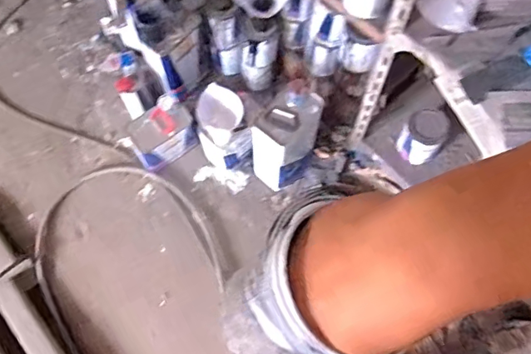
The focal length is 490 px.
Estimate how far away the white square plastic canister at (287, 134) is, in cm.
136.2
